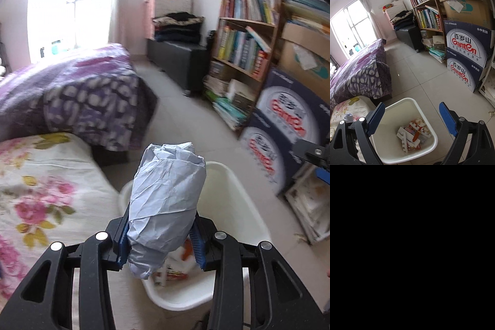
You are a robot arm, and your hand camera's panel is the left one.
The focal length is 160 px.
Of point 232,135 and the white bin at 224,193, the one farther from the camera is point 232,135.
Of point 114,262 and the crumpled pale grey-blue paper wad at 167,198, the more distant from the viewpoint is the crumpled pale grey-blue paper wad at 167,198.
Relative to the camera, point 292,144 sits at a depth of 0.470 meters.
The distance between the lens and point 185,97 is 1.112 meters.
